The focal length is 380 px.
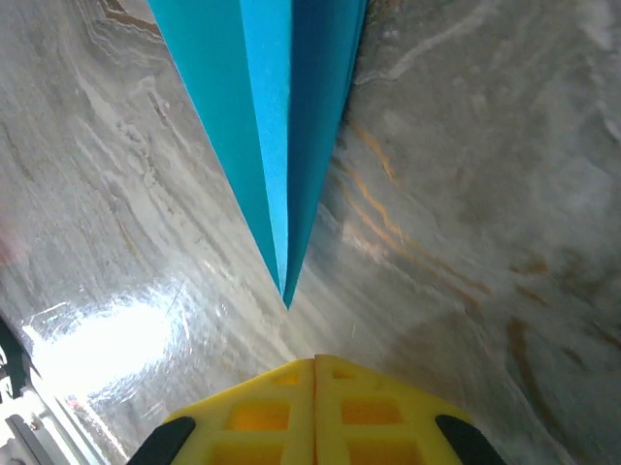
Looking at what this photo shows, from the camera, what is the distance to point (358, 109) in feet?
0.243

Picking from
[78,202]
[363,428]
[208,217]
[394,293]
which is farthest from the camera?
[78,202]

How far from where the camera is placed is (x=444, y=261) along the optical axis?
2.84 inches

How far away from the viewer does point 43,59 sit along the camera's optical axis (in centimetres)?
14.4

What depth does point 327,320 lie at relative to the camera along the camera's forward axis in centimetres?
9.4

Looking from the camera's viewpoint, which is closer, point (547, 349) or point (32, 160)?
point (547, 349)

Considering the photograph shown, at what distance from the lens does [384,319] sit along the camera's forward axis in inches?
3.30

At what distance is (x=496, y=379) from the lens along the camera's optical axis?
7.2cm

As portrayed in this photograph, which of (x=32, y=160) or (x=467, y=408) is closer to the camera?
(x=467, y=408)

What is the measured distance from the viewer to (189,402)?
0.150 m

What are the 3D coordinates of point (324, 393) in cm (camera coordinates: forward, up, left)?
(7.2, -3.1, -0.2)

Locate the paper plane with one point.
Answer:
(282, 145)

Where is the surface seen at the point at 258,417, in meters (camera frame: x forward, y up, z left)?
(0.072, -0.035, 0.010)

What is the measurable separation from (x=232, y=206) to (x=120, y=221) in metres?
0.064

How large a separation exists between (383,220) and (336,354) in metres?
0.039

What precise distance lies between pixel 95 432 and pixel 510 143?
28.0 centimetres

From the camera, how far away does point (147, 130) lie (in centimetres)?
11.6

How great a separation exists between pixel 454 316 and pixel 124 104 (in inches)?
4.51
